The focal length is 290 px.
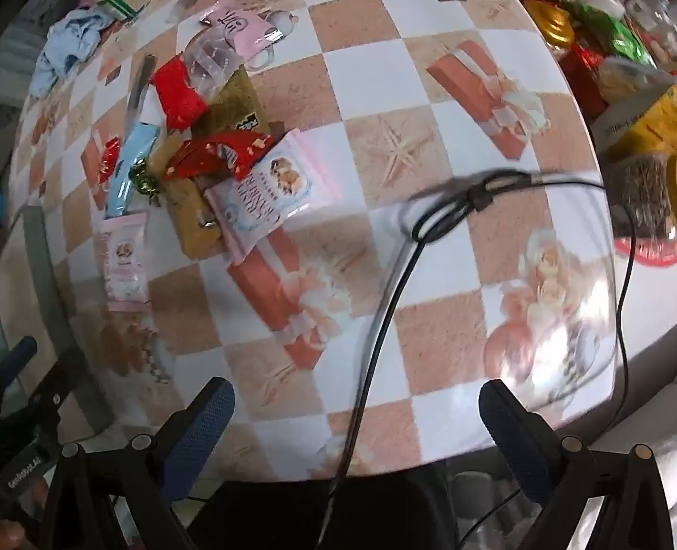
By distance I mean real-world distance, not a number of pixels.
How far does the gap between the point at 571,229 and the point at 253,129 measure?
0.22 m

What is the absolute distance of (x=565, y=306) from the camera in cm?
15.2

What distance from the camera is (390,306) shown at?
172 millimetres

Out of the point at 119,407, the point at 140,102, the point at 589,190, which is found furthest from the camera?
the point at 119,407

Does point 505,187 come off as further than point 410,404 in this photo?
No

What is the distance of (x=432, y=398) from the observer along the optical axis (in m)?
0.17

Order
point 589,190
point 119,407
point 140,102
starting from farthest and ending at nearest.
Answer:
point 119,407, point 140,102, point 589,190

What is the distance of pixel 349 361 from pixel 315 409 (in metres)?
0.05

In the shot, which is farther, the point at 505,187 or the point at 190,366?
the point at 190,366

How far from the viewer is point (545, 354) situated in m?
0.16

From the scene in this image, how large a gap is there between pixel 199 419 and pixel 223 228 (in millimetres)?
132

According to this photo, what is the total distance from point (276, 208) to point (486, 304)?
144mm

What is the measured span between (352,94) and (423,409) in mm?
212

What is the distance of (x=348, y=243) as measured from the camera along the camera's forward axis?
17.4 cm

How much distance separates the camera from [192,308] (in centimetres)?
20.1

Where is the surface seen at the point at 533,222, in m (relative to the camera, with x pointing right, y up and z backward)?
(0.119, 0.034, -0.150)

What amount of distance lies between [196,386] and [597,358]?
319mm

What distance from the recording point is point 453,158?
156 mm

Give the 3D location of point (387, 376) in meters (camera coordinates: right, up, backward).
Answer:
(0.031, -0.065, -0.179)

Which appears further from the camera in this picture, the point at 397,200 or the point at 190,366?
the point at 190,366

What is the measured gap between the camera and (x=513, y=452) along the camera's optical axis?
6.6cm

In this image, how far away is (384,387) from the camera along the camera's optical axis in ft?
0.59

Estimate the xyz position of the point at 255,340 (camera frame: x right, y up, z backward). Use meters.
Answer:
(-0.058, -0.045, -0.194)
